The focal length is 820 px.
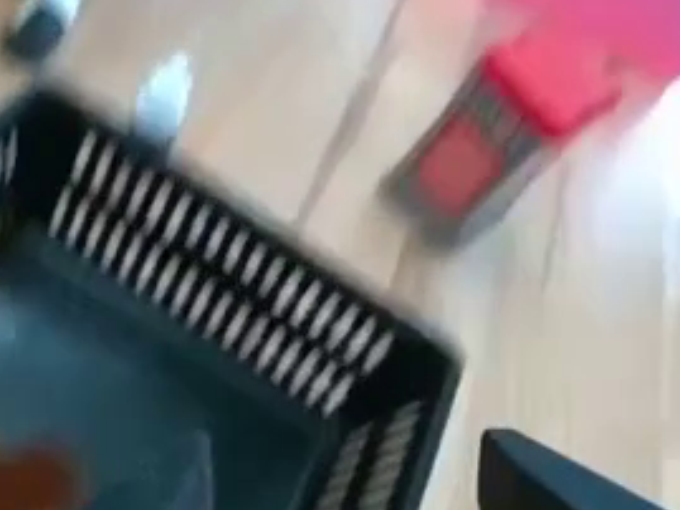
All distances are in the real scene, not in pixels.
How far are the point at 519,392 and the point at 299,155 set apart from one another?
0.135m

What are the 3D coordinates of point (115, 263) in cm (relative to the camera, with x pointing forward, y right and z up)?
(26.0, -7.3, -0.3)

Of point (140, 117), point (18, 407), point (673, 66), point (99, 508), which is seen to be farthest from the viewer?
point (673, 66)

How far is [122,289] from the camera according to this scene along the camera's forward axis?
266 mm

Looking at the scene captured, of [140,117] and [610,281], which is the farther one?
[610,281]

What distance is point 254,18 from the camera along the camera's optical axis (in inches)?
15.63

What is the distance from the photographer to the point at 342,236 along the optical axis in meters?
0.340

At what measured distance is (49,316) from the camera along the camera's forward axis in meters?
0.252

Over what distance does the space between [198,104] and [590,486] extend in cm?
28.5

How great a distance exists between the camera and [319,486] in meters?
0.256

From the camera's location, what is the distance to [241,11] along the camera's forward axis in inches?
15.58

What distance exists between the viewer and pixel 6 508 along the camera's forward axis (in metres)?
0.156

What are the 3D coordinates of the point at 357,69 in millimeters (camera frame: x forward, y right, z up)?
(413, 7, 91)

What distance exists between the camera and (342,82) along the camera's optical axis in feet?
1.314

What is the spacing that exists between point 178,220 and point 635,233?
28.5cm

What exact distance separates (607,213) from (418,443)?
0.848 ft

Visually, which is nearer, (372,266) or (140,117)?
(140,117)

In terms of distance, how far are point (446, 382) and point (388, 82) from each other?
0.218m

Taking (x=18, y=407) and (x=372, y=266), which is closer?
(x=18, y=407)

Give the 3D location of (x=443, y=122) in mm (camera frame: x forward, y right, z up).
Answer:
(332, 40, 52)

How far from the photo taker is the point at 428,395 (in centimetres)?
24.1

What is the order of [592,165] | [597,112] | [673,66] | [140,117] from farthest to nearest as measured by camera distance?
[673,66]
[592,165]
[597,112]
[140,117]

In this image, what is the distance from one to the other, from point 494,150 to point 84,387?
177mm
